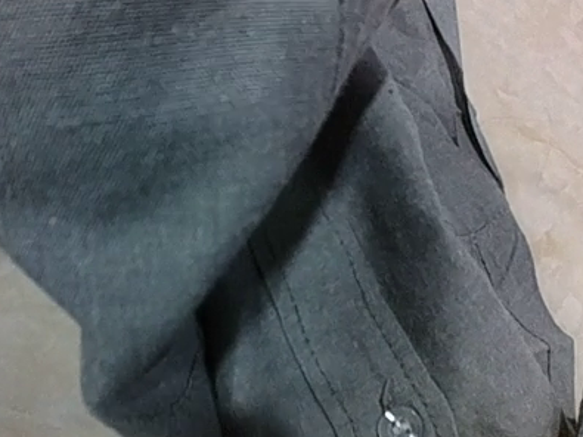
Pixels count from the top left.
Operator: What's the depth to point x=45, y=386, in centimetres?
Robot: 18.2
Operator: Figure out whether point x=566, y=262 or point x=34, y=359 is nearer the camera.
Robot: point x=34, y=359
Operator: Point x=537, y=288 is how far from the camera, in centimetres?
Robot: 21.1
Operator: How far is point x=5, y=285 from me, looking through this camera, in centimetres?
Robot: 19.2
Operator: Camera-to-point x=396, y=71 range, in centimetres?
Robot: 22.8
